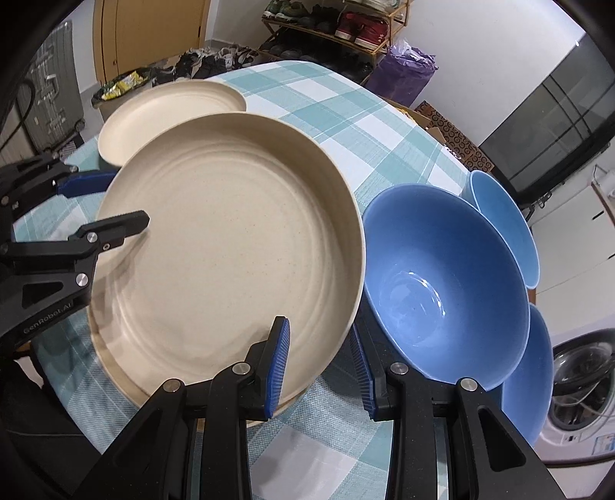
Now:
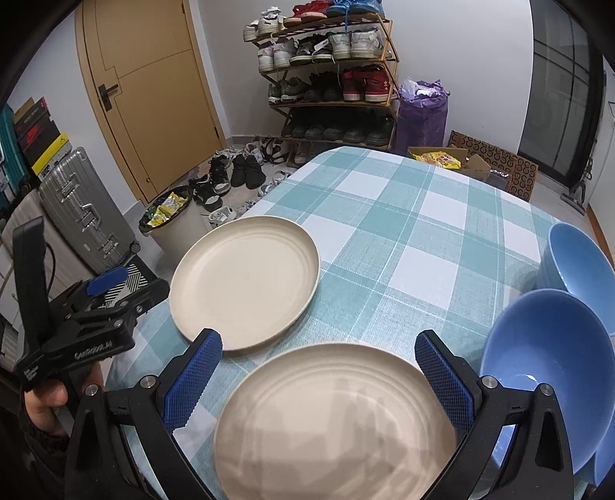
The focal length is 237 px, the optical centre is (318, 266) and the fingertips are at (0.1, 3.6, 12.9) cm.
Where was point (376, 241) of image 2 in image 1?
[304, 126]
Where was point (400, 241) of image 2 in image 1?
[325, 133]
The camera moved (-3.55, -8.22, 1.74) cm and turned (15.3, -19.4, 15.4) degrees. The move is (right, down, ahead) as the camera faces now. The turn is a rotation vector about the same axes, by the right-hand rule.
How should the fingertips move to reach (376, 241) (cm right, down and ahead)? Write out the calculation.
In image 1: (304, 126)
Lens distortion: too large to triangulate
Depth ≈ 31.1 cm
Right of the camera ≈ 7.9 cm
Down from the camera ≈ -3.4 cm
Offset = (right, down, depth) - fingertips = (7.9, -3.4, 31.1) - (0.1, 3.6, 12.9) = (7.8, -7.0, 18.2) cm
Between the fingers? no
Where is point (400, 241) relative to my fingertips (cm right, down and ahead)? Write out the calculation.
In image 1: (325, 133)
Lens distortion: too large to triangulate
Depth ≈ 30.6 cm
Right of the camera ≈ 11.1 cm
Down from the camera ≈ -3.4 cm
Offset = (right, down, depth) - fingertips = (11.1, -3.4, 30.6) - (0.1, 3.6, 12.9) = (11.0, -7.0, 17.7) cm
Between the fingers? no
